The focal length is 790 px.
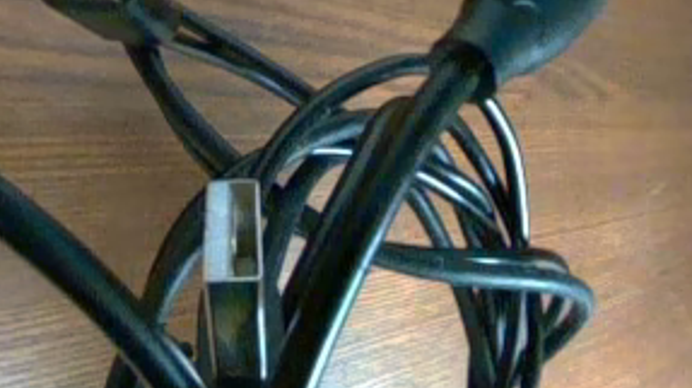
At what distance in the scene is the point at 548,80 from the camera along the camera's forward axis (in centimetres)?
42.6

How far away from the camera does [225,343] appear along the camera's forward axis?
0.280ft

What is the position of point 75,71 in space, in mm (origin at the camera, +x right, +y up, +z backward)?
(-74, 34, -207)

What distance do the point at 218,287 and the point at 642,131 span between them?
49.7 cm

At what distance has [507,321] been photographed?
0.510 ft

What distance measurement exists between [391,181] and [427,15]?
0.253 m

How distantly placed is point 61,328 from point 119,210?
3.7 centimetres

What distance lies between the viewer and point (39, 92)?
19.9cm

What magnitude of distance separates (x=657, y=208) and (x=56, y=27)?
47.0cm

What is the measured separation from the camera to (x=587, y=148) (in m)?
0.470

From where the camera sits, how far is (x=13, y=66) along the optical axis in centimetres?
19.2

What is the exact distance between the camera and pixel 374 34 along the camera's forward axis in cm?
30.8

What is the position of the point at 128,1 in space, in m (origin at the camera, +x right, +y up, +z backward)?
(-0.040, 0.036, -0.139)

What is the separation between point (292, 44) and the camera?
0.272 metres

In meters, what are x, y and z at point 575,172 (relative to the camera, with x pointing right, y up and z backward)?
(0.128, 0.013, -0.459)

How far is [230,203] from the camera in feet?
0.297
